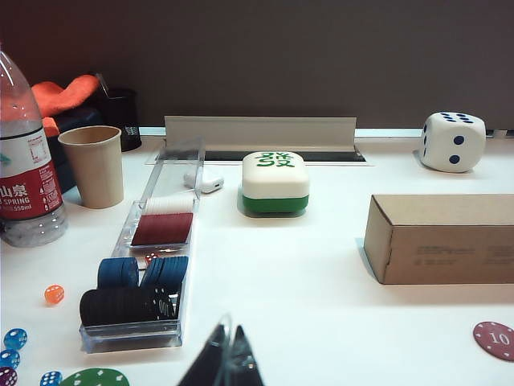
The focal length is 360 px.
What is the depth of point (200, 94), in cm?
71.5
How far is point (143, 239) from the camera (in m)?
0.39
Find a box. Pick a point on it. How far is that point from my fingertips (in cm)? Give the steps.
Where the fingertips would meet: at (228, 340), depth ≈ 9.5 cm
Box: at (442, 237), depth ≈ 33.8 cm
Forward = object depth − fingertip depth = 33.8 − 9.5 = 24.3 cm
Right of the fingertips ≈ 17.4 cm
Down from the fingertips ≈ 0.2 cm
Distance = √(forward² + right² + down²) = √(24.3² + 17.4² + 0.2²) = 29.9 cm
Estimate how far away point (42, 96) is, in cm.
61.4
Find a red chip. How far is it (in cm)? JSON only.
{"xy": [495, 340], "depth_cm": 29.8}
